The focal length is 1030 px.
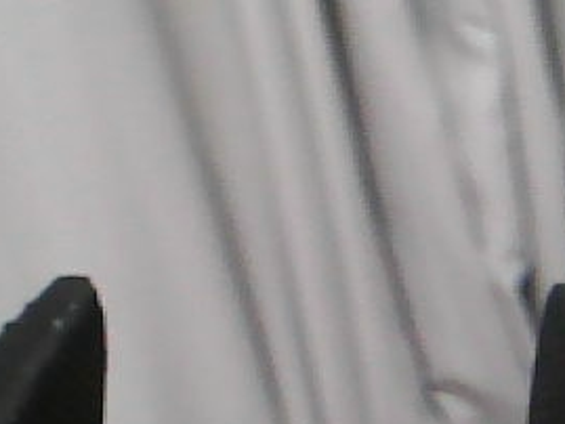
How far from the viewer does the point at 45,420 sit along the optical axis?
95 millimetres

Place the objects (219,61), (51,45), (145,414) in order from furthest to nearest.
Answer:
(145,414) > (219,61) > (51,45)

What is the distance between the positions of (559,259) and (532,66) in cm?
13.7

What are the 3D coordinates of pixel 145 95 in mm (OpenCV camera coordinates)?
(-85, -72, 643)

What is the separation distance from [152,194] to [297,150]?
0.312 ft

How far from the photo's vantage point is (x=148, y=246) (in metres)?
0.670

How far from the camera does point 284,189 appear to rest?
26.34 inches

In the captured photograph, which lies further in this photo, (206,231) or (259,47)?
(206,231)

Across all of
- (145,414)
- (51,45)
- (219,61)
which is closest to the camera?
(51,45)

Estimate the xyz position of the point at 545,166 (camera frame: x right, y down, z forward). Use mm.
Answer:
(176, -30, 693)

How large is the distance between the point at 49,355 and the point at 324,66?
556mm

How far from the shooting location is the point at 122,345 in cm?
68.9

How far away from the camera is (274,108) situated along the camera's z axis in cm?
64.9

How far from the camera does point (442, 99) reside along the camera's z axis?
66.7 centimetres

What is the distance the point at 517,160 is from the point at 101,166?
273 millimetres

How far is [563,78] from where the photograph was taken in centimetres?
70.1

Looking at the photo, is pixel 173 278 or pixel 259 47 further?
pixel 173 278

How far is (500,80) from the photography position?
668 millimetres

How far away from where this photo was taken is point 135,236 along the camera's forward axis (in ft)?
2.185

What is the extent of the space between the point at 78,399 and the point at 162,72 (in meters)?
0.554

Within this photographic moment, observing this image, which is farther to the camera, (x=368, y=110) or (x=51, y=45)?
(x=368, y=110)

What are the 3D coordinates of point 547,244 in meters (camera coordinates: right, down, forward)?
(0.181, 0.022, 0.712)

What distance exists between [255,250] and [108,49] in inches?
6.78
